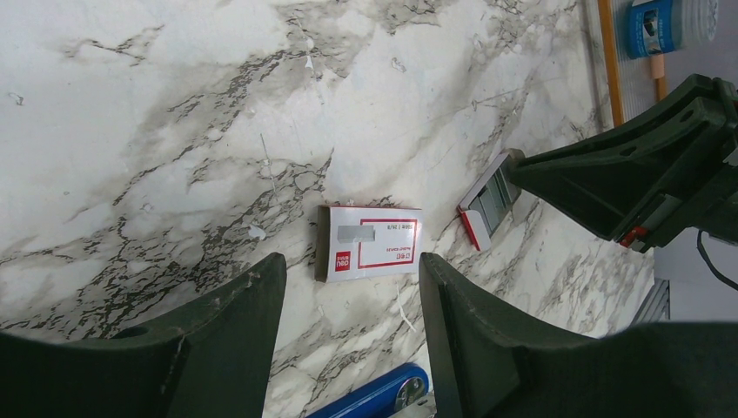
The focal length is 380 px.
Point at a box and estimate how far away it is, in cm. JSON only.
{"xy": [367, 235], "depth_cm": 20.5}
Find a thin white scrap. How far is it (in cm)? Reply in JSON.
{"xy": [403, 315], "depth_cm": 24.4}
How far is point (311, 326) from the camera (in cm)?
19.8
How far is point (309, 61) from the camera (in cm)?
18.4
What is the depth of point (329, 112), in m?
0.19
